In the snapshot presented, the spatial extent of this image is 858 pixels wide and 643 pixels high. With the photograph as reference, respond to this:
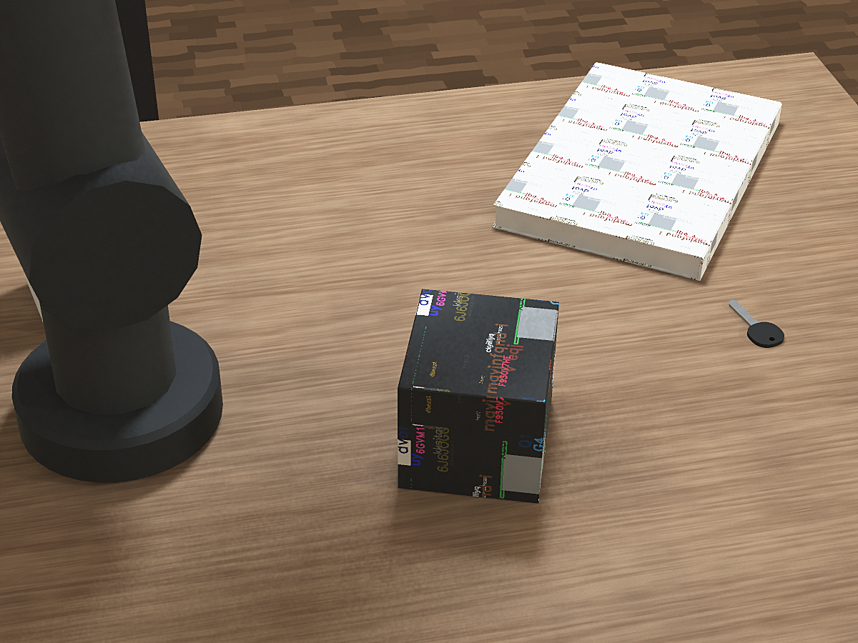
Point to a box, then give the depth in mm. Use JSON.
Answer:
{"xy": [477, 395], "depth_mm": 876}

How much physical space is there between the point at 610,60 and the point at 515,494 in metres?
2.257

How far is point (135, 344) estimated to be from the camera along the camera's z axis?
35.59 inches

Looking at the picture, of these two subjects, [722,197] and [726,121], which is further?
[726,121]

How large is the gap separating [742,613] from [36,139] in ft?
1.520

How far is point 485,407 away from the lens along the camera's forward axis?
88.0cm

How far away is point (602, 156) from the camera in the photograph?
3.886 ft

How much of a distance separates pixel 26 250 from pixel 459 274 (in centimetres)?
36.4

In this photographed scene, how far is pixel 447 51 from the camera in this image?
3088 millimetres

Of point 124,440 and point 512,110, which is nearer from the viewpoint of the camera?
point 124,440

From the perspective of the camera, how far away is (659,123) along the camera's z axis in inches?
48.18

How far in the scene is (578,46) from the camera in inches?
122.37

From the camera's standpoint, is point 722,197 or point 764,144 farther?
point 764,144

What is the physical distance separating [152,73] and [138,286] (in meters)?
1.488

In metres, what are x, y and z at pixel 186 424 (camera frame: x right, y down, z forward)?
(-0.147, 0.062, 0.929)

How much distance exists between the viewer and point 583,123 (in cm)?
122.3

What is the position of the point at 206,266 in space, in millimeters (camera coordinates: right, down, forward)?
(-160, -40, 1105)

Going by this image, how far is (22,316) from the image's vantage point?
41.66 inches
